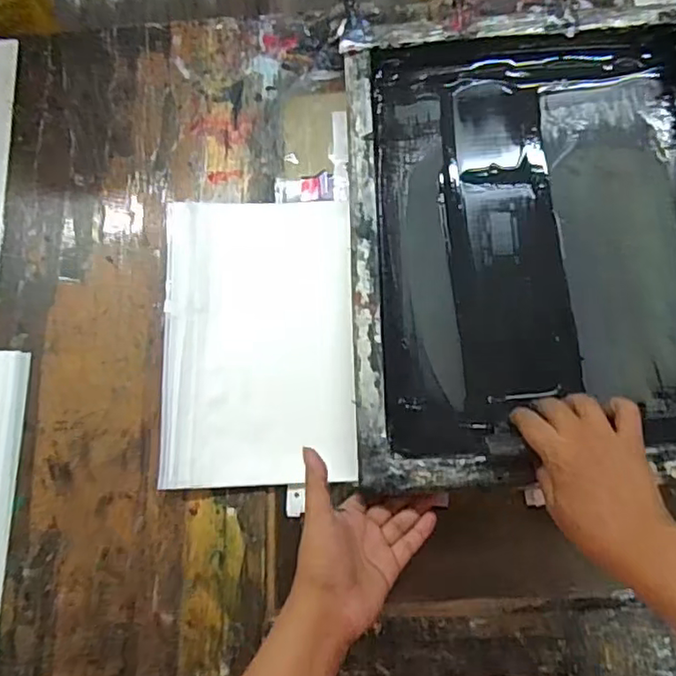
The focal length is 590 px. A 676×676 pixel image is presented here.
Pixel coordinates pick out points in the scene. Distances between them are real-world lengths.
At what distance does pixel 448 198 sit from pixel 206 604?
484mm

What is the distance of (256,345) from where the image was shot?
666 mm

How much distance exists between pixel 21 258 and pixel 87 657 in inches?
16.76

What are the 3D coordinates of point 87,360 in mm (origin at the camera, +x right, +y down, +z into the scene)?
(-268, 23, 679)

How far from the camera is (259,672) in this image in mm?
448

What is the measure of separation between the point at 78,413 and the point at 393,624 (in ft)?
1.277

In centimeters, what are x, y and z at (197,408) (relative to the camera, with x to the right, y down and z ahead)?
(-14.2, 7.1, 63.7)

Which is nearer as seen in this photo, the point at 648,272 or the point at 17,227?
the point at 648,272

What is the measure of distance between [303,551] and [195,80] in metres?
0.556

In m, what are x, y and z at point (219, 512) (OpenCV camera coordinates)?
(-0.116, 0.174, 0.628)

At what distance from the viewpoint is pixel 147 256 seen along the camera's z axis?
27.20 inches

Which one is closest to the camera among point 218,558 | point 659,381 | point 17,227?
point 659,381

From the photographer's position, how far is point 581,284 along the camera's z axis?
0.597m

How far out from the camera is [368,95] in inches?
25.04

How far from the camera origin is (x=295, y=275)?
0.681 meters

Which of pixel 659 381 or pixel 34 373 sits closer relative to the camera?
pixel 659 381

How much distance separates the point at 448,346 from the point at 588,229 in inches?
7.84

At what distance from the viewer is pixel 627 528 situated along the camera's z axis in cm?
41.7

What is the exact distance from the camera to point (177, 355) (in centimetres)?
63.8

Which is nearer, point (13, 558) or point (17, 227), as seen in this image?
point (13, 558)

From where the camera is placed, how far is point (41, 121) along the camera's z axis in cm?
74.7

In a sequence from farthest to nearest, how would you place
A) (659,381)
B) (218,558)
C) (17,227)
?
(17,227)
(218,558)
(659,381)

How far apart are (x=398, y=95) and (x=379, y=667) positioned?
594 millimetres
